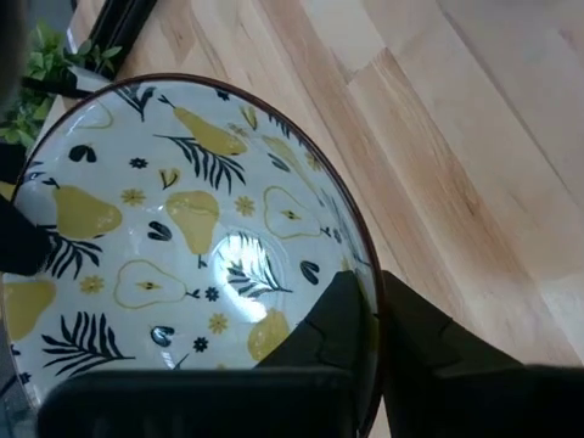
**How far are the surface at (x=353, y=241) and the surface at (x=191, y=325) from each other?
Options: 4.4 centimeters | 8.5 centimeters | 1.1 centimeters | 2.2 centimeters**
8.5 centimeters

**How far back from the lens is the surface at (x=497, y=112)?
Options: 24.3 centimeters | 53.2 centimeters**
24.3 centimeters

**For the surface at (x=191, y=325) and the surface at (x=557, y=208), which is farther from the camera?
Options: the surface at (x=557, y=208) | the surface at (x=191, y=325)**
the surface at (x=557, y=208)

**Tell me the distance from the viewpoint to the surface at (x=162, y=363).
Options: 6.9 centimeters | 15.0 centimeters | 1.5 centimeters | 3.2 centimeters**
15.0 centimeters

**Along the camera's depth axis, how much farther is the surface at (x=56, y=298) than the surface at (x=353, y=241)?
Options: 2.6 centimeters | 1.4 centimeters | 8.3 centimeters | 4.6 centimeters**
4.6 centimeters

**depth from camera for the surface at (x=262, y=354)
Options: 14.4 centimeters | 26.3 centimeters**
14.4 centimeters

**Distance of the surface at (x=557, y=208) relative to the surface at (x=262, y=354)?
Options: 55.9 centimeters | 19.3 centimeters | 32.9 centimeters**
19.3 centimeters

